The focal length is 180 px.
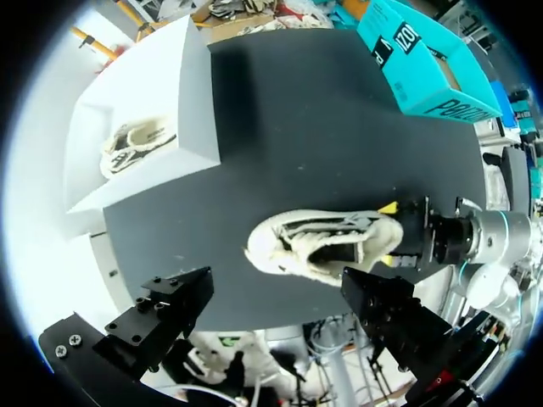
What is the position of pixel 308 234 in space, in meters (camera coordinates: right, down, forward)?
(0.044, 0.036, 0.243)

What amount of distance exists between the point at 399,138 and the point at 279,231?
30.7cm

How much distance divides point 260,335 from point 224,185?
1303 millimetres

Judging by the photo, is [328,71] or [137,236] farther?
[137,236]

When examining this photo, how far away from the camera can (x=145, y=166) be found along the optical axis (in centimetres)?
17.4

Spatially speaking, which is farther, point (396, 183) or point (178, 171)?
point (396, 183)

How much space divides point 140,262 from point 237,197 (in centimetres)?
30.3

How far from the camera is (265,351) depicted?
1.16m

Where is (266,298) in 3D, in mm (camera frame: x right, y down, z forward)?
(-19, 181, 326)

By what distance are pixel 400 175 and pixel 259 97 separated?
314mm

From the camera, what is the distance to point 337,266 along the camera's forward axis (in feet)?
0.81

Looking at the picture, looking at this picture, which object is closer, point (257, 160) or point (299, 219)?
point (299, 219)

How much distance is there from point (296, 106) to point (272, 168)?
4.99 inches

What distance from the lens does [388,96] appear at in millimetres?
279

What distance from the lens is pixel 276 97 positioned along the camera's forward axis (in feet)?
0.95

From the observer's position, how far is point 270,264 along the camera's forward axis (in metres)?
0.26

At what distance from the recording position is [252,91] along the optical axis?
0.29 m

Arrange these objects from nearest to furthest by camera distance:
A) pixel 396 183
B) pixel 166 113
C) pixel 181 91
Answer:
1. pixel 181 91
2. pixel 166 113
3. pixel 396 183

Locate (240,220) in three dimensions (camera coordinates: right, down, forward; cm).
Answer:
(-6.3, 2.2, 31.2)

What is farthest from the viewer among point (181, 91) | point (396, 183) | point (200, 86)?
point (396, 183)

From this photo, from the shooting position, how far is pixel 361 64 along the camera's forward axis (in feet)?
0.90

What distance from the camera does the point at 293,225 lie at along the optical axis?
265mm

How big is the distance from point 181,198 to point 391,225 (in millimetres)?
388
